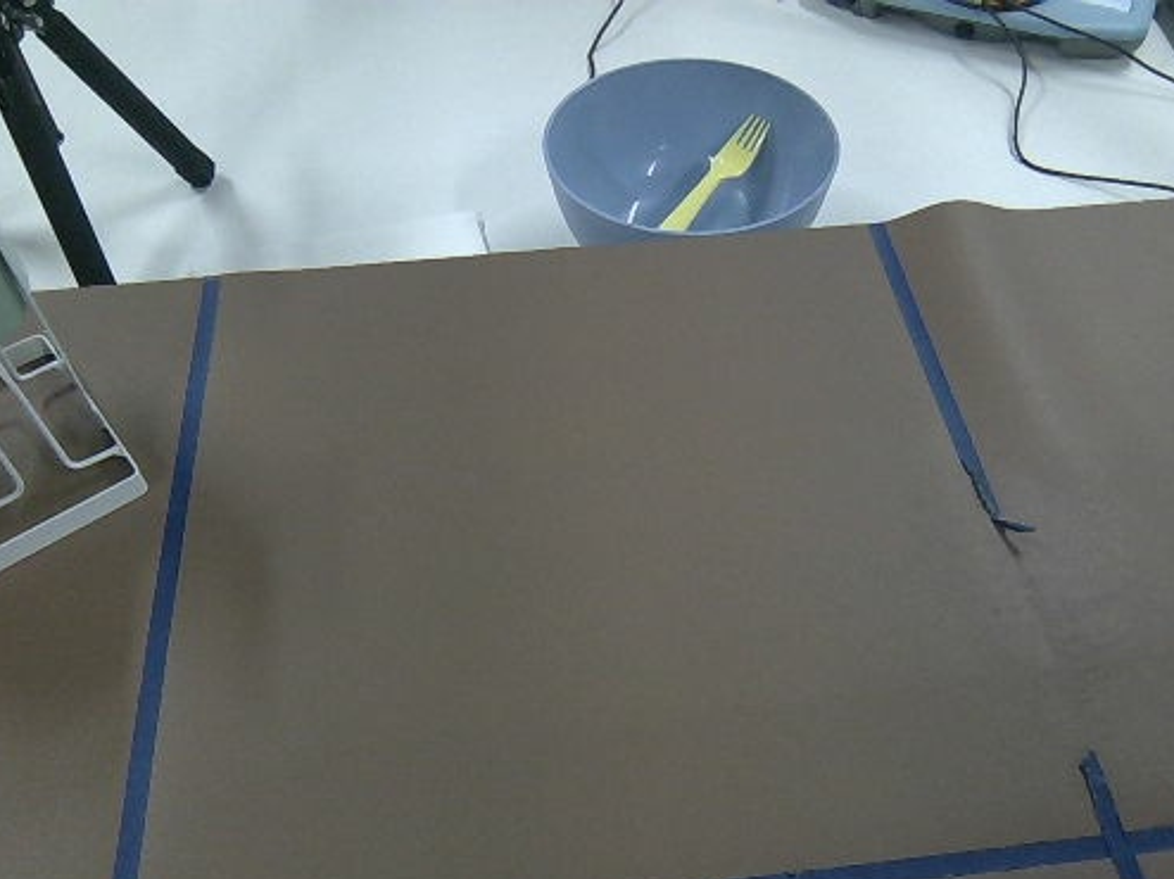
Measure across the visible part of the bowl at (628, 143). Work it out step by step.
Real span ≈ 19.4 cm
Edges: (546, 159), (835, 135)
Apparent span = sqrt((835 - 546)^2 + (159 - 135)^2) = 290 px
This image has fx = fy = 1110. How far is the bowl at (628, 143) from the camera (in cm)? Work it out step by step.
Depth = focal length * real span / apparent span = 1110 * 19.4 / 290 = 74.3 cm
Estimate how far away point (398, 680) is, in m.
0.494
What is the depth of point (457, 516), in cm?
54.7
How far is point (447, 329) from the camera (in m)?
0.622
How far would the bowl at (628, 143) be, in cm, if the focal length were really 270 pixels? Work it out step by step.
Depth = focal length * real span / apparent span = 270 * 19.4 / 290 = 18.1 cm
